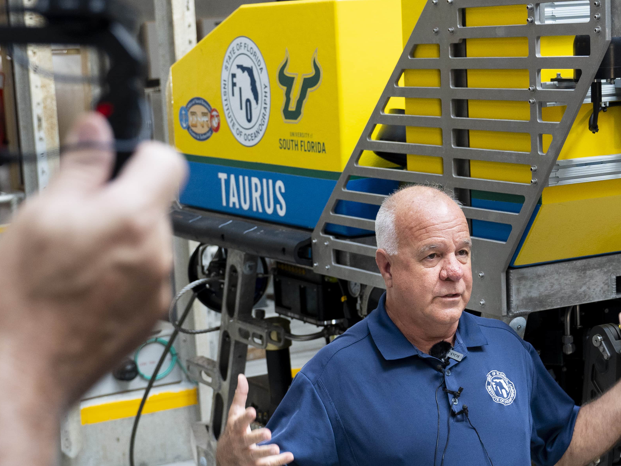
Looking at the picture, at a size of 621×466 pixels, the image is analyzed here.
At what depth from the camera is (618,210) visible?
3037 mm

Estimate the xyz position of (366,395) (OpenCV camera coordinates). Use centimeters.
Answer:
(14, 40, 288)

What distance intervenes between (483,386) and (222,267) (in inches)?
74.3

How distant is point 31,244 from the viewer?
712 mm

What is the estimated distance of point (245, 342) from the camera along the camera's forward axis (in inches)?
163

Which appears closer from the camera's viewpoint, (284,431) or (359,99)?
(284,431)

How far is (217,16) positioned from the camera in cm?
851

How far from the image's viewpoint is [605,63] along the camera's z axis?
2742 millimetres

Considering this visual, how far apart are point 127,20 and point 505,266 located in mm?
2227

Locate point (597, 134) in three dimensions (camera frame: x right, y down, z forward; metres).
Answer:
(0.70, -0.24, 2.94)

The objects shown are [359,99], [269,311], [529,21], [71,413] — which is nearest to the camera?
[529,21]

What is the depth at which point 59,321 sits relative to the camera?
2.36ft

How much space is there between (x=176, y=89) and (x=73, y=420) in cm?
257

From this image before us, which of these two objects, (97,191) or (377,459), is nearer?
(97,191)

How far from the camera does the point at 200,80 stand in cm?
424

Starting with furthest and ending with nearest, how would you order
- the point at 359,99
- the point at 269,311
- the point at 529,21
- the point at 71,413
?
the point at 269,311 > the point at 71,413 > the point at 359,99 > the point at 529,21

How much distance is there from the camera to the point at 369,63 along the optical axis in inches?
139

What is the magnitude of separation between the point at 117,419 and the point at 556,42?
4.23m

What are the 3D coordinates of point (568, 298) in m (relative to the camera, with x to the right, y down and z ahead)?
(0.66, 0.17, 3.05)

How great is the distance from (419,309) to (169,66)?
10.3ft

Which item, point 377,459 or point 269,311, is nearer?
point 377,459

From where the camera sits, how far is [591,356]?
328cm

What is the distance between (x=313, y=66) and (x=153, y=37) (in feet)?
15.2
